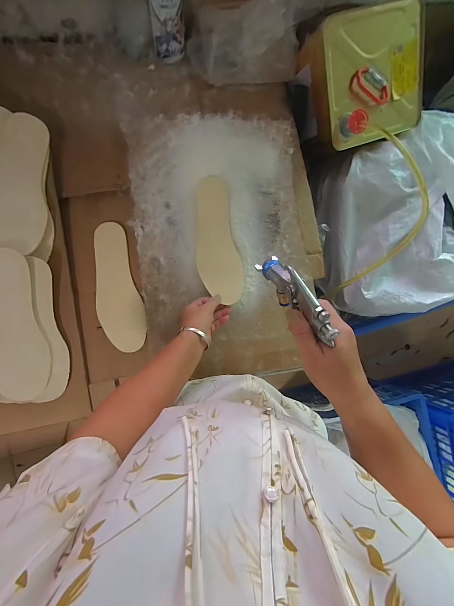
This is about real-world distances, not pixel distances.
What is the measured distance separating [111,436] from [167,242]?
0.370m

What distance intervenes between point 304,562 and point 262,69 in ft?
2.737

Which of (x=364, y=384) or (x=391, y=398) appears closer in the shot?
(x=364, y=384)

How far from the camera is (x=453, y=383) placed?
1.201m

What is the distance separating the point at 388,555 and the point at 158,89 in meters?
0.802

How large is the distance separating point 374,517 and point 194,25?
89.3cm

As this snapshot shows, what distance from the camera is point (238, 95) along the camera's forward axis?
58.9 centimetres

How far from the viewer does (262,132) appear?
569 mm

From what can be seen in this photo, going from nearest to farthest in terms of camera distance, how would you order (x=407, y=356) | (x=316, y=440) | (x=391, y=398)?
(x=316, y=440) < (x=391, y=398) < (x=407, y=356)

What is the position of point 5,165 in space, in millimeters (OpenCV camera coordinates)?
(-406, -251, 473)

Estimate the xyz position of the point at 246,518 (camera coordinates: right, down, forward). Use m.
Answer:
(0.015, 0.173, 0.208)

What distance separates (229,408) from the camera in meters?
0.302

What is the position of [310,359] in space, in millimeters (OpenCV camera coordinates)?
(94, 63, 292)

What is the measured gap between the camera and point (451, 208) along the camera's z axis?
0.595m

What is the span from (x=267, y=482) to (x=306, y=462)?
0.148 feet

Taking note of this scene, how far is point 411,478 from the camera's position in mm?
288

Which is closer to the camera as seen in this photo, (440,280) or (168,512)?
(168,512)

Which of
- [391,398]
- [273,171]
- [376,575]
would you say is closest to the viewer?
[376,575]

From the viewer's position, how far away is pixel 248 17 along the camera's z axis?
557mm

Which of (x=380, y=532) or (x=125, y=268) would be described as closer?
(x=380, y=532)

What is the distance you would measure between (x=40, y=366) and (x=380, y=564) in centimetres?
55.9

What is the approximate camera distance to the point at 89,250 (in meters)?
0.536

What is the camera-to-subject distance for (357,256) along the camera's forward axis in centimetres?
65.7
